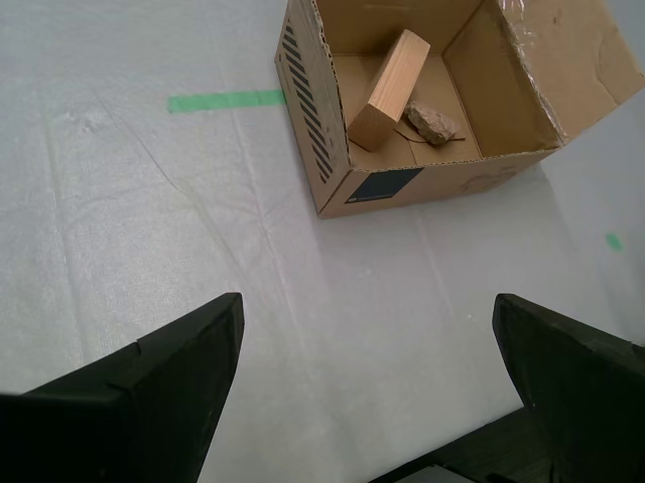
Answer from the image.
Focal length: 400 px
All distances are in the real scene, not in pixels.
How far from the spot at pixel [606, 32] is the spot at pixel [467, 64]?
Close to 126 mm.
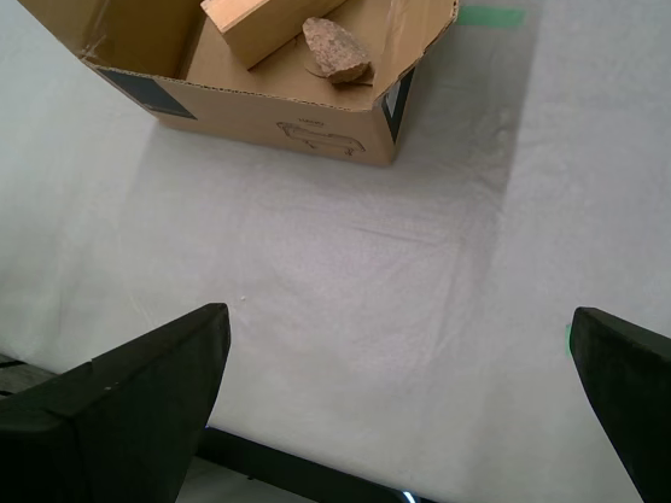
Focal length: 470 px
How far from the spot at pixel [453, 290] is the spot at pixel [608, 350]?
Close to 234 mm.
